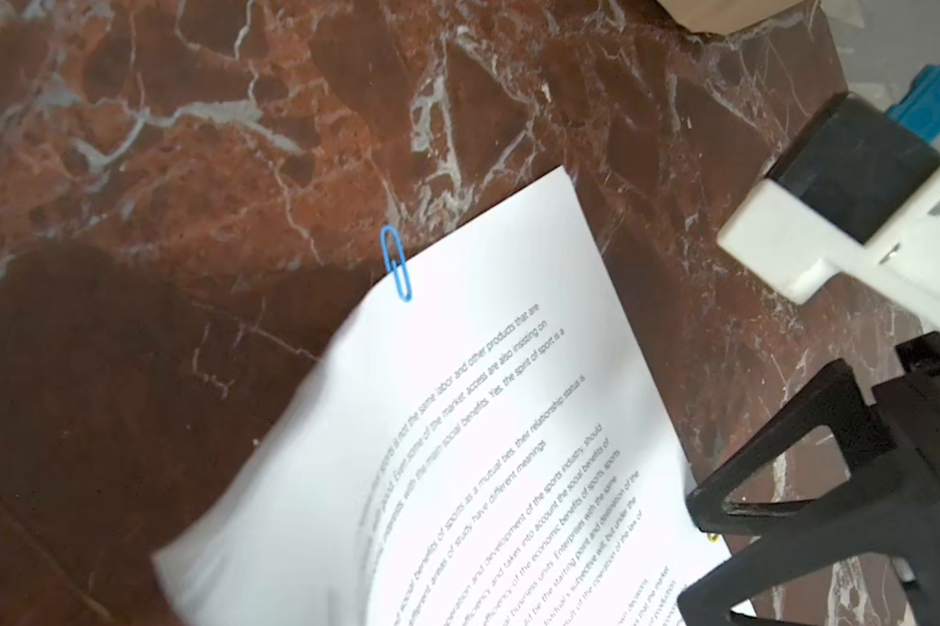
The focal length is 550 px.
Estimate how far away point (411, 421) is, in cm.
16.1
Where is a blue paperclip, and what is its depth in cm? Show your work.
Pixel: (397, 262)
Opposite edges: (387, 225), (405, 302)
Apparent size = √((405 - 387)² + (302 - 225)²) = 79 px
True size ≈ 2.2 cm
Depth = focal length · true size / apparent size = 550 · 2.2 / 79 = 15.3 cm
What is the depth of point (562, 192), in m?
0.210
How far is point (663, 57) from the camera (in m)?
0.267
